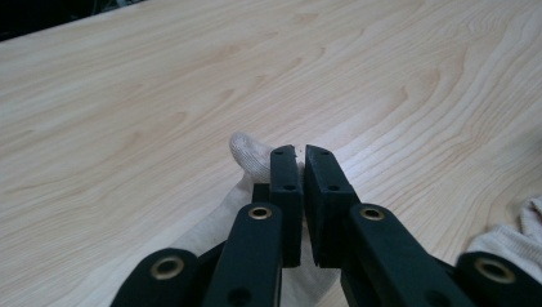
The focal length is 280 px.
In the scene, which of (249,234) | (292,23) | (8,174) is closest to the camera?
(249,234)

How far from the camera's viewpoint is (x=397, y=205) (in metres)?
0.191

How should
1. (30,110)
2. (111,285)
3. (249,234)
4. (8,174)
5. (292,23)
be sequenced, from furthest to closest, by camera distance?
(292,23)
(30,110)
(8,174)
(111,285)
(249,234)

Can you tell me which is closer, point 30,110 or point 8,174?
point 8,174

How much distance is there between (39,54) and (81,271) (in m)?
0.270

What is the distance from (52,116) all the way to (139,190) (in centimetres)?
12.7

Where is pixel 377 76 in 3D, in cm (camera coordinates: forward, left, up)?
(27.5, -10.5, 7.6)

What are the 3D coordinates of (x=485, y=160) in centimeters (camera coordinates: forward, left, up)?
(21.2, -16.5, -0.5)

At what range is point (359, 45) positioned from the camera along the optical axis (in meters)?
0.308

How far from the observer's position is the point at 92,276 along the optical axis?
16.8cm

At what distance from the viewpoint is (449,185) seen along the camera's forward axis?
0.655ft

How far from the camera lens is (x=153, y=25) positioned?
34.6cm

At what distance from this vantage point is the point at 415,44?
30.8cm

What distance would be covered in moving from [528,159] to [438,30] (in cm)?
18.6

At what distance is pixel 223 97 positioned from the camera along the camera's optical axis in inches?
10.33

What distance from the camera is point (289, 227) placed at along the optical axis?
3.10 inches

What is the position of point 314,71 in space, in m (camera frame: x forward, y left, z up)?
(0.282, -0.044, 0.083)

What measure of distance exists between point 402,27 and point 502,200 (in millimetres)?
229

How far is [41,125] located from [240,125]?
0.174 meters

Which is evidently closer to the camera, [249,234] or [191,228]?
[249,234]

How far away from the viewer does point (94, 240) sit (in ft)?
0.593

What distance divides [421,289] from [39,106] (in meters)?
0.328

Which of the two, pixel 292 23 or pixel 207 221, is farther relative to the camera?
pixel 292 23
